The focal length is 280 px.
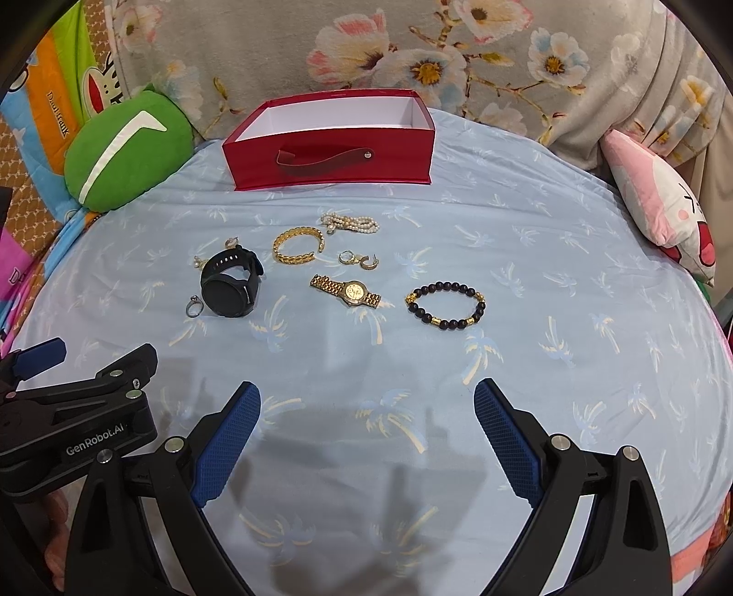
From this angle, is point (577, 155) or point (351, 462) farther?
point (577, 155)

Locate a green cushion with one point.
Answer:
(126,154)

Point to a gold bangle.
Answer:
[298, 247]

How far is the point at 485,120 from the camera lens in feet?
1.78

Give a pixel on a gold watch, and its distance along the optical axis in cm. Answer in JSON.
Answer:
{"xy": [347, 290], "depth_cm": 25.4}

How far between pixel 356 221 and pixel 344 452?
0.813ft

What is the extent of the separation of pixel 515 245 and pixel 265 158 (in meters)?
0.38

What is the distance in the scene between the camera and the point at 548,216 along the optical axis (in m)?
0.38

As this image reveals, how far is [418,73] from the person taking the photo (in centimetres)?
45.2

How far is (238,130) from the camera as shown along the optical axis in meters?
0.39

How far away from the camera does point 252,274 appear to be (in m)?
0.25

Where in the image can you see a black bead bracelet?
[445, 305]

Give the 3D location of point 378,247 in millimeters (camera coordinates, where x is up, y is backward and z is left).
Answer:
(66, -308, -11)

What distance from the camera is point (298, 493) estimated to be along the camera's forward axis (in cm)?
15.4

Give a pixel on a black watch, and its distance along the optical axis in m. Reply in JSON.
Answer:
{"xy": [230, 287], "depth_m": 0.221}

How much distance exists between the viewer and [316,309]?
9.90 inches

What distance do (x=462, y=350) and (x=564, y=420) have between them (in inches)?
4.37

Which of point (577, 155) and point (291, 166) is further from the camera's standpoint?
point (577, 155)

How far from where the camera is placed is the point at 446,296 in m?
0.26

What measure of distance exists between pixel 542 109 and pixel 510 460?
75.5 cm

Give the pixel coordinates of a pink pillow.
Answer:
[660, 202]

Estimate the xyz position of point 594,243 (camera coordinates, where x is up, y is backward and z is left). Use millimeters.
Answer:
(104, -344, -366)

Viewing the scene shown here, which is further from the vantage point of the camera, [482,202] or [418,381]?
[482,202]
